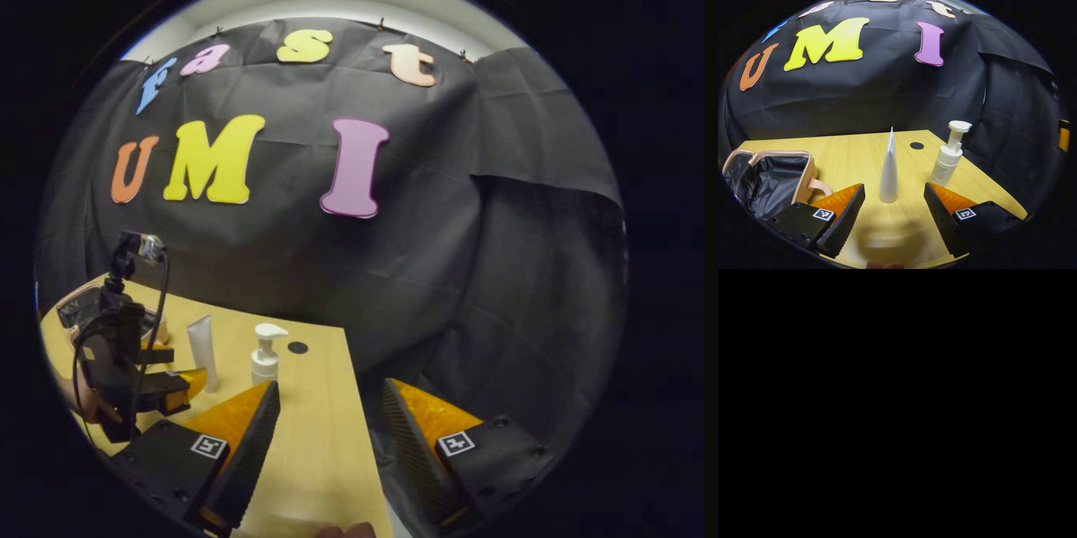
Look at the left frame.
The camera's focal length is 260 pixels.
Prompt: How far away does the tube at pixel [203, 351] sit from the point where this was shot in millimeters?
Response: About 340 mm.

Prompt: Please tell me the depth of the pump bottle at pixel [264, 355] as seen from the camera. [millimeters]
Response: 352 mm, roughly.

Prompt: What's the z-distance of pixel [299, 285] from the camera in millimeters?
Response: Roughly 757 mm.

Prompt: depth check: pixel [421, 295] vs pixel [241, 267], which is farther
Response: Looks like pixel [421, 295].

